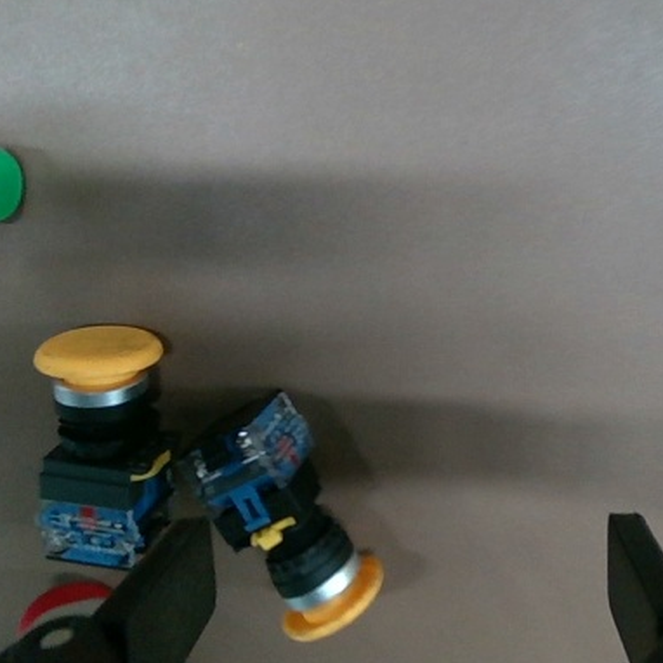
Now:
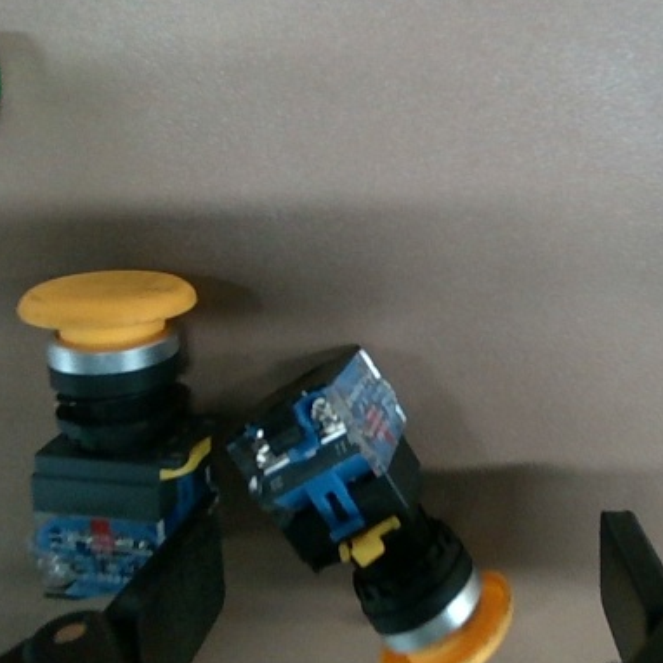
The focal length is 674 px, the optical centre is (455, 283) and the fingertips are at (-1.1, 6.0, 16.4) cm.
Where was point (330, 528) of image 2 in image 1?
[246, 522]
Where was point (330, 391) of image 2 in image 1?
[249, 428]
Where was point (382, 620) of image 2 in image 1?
[284, 587]
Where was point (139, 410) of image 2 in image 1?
[117, 432]
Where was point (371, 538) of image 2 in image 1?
[273, 531]
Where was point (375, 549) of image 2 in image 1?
[275, 539]
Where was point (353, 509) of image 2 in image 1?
[262, 510]
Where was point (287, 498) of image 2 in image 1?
[217, 500]
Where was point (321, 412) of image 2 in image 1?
[244, 441]
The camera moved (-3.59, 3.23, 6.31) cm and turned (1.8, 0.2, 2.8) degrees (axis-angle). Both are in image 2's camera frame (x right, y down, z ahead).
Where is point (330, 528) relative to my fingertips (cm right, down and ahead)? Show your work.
In image 1: (246, 522)
Lens distortion: small
With the camera's turn undone = (246, 522) rotated by (-1.8, -0.2, -2.8) degrees = (253, 557)
Shift in x = 253 - 330 = -77 px
Pixels from centre = 253 - 455 = -202 px
Depth = (focal length × move right - pixels from centre × move ahead) / shift = (674 × (-3.59) - (-202) × 6.31) / (-77) = (-2419.66 - (-1274.62)) / (-77) = -1145.04 / (-77) = 14.9 cm
Right of the camera = (x - centre x) × depth / focal length = (330 - 455) × 14.9 / 674 = -2.8 cm
Down from the camera = (y - centre y) × depth / focal length = (528 - 283) × 14.9 / 674 = 5.4 cm
From the fingertips = (right, down, depth) - fingertips = (-2.8, 5.4, 14.9) - (-1.1, 6.0, 16.4) = (-1.7, -0.6, -1.5) cm
Between the fingers? yes
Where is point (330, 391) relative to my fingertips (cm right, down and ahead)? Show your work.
In image 1: (249, 428)
Lens distortion: small
With the camera's turn undone = (249, 428) rotated by (-1.8, -0.2, -2.8) degrees = (253, 461)
Shift in x = 253 - 330 = -77 px
Pixels from centre = 253 - 455 = -202 px
Depth = (focal length × move right - pixels from centre × move ahead) / shift = (674 × (-3.59) - (-202) × 6.31) / (-77) = (-2419.66 - (-1274.62)) / (-77) = -1145.04 / (-77) = 14.9 cm
Right of the camera = (x - centre x) × depth / focal length = (330 - 455) × 14.9 / 674 = -2.8 cm
Down from the camera = (y - centre y) × depth / focal length = (391 - 283) × 14.9 / 674 = 2.4 cm
From the fingertips = (right, down, depth) - fingertips = (-2.8, 2.4, 14.9) - (-1.1, 6.0, 16.4) = (-1.7, -3.6, -1.5) cm
Between the fingers? no
